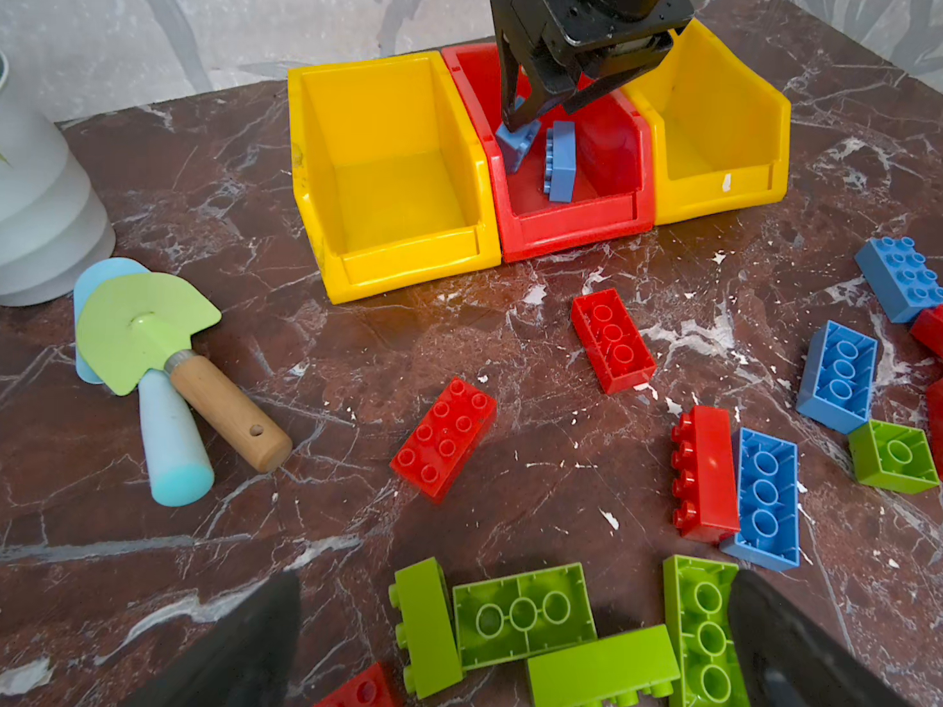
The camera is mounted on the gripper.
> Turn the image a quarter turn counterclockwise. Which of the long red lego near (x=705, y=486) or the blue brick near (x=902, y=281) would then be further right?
The long red lego.
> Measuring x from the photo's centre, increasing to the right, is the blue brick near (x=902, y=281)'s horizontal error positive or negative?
Positive.
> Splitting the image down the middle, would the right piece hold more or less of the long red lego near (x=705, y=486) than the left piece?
More.
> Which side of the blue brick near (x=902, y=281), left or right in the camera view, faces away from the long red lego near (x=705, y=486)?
Right.
